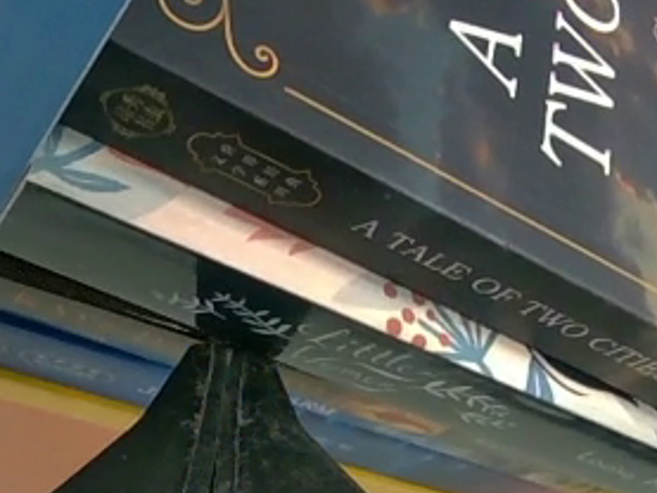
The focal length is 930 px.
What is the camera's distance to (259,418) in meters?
0.108

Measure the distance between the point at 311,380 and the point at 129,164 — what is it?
0.180 ft

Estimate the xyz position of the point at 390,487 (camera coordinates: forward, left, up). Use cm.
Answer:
(21.7, -1.4, -5.6)

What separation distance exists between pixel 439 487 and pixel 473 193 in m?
0.114

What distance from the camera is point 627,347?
139mm

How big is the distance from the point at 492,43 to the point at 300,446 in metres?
0.066

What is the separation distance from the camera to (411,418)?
16.3 centimetres

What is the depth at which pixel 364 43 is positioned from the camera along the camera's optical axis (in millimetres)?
120

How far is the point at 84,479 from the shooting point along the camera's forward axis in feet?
0.293

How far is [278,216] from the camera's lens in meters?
0.123

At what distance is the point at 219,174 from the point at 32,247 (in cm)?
2.9

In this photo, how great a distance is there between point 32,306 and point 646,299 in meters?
0.095

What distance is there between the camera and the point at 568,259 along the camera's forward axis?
12.7 cm

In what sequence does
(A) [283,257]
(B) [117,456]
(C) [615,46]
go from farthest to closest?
1. (C) [615,46]
2. (A) [283,257]
3. (B) [117,456]

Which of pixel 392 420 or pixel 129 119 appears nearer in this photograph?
pixel 129 119

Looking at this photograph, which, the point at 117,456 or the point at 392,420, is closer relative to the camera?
the point at 117,456

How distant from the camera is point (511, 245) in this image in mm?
123

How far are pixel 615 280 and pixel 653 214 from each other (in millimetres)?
16

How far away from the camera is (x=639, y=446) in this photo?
0.156 m

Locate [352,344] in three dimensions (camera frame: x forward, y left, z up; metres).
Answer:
(0.137, -0.003, -0.014)

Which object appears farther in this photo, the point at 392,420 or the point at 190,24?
the point at 392,420

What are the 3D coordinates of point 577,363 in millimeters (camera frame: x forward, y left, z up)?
(145, -38, -18)

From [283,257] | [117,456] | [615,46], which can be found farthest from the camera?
[615,46]
